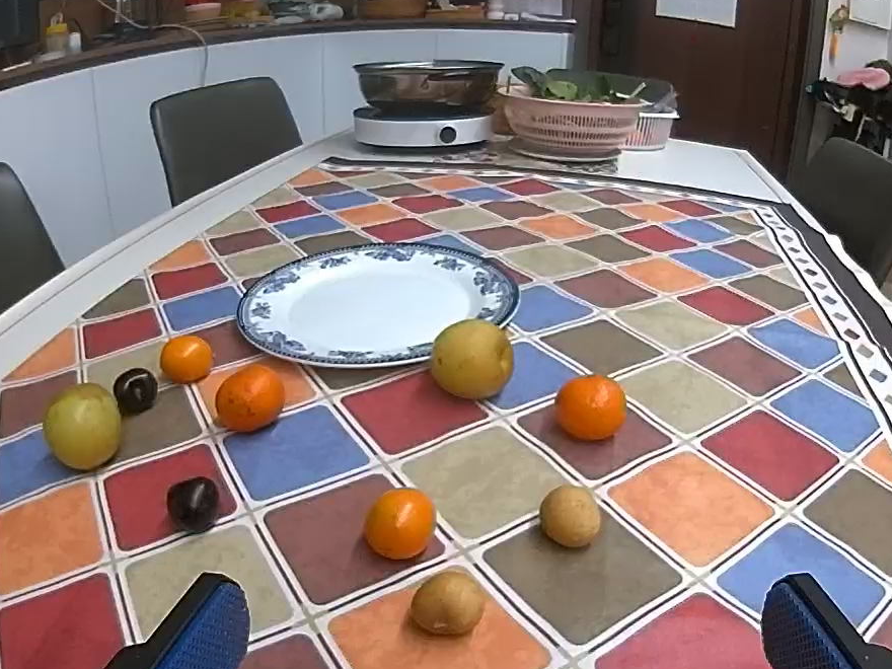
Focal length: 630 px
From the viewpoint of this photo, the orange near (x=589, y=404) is 33.3 cm away.
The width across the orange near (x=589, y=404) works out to 3.8 cm.
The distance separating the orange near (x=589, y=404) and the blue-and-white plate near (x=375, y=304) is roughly 22.2 cm.
